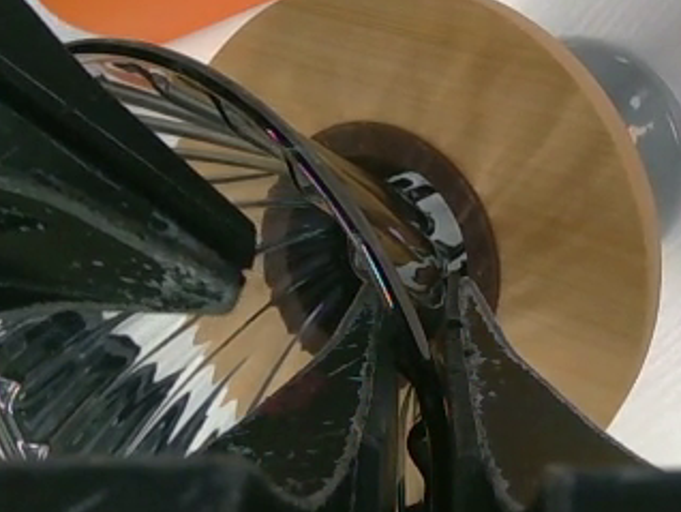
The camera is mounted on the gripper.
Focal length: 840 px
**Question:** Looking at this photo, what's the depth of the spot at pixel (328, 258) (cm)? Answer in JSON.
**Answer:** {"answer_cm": 19}

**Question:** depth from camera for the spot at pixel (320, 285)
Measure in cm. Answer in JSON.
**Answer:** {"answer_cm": 19}

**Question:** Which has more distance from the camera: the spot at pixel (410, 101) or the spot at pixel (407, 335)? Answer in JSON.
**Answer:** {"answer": "spot at pixel (410, 101)"}

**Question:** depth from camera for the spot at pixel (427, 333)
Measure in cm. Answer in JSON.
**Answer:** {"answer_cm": 12}

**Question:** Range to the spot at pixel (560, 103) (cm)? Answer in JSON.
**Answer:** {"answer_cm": 15}

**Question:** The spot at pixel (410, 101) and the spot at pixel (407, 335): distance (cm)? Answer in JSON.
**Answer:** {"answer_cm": 7}

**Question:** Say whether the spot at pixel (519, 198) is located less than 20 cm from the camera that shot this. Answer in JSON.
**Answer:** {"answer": true}

